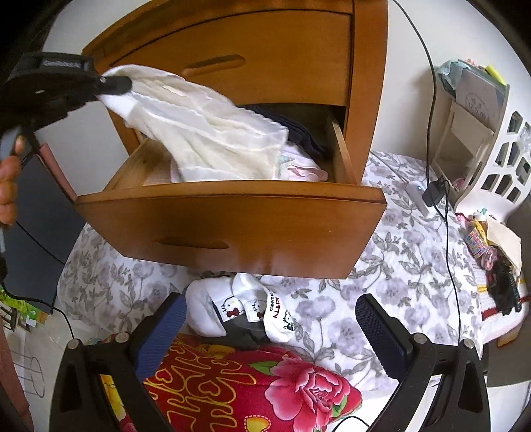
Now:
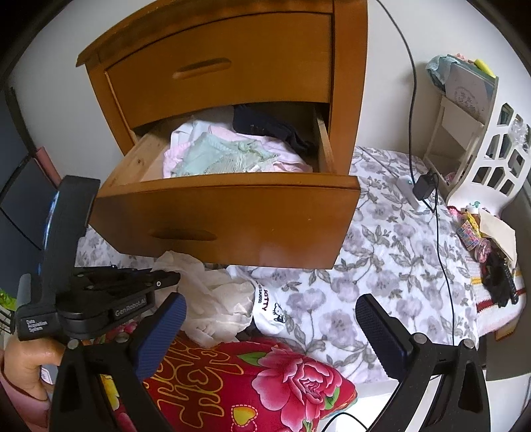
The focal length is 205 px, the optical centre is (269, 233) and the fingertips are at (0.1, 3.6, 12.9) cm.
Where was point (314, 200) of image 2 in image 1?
[337, 212]
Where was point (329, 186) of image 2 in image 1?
[353, 199]
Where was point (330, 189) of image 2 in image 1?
[353, 202]
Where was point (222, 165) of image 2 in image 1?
[233, 169]
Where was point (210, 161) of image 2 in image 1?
[220, 164]
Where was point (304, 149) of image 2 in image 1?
[319, 153]
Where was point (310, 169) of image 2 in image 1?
[325, 174]
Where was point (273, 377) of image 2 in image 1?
[285, 386]
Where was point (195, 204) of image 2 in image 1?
[206, 211]
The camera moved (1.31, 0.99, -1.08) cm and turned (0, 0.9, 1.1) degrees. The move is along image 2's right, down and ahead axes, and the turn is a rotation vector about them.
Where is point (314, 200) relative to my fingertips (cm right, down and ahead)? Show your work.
Same point in image 1: (337, 212)
Lens distortion: too large to triangulate
Depth by eye ≈ 16.4 cm
Right of the camera = (x − centre x) × depth ÷ focal length = (314 − 269) × 16.4 ÷ 205 = 3.6 cm
Down from the camera = (y − centre y) × depth ÷ focal length = (200 − 233) × 16.4 ÷ 205 = -2.6 cm
From the fingertips = (right, down, depth) − fingertips = (3.6, -2.6, 16.4) − (0.1, 3.6, 12.9) = (3.5, -6.2, 3.5) cm
Is that point where the fingertips would close? no
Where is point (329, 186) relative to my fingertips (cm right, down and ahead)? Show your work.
Same point in image 1: (353, 199)
Lens distortion: too large to triangulate
Depth by eye ≈ 15.2 cm
Right of the camera ≈ 4.7 cm
Down from the camera ≈ -3.7 cm
From the fingertips = (right, down, depth) − fingertips = (4.7, -3.7, 15.2) − (0.1, 3.6, 12.9) = (4.6, -7.3, 2.3) cm
Is that point where the fingertips would close? no
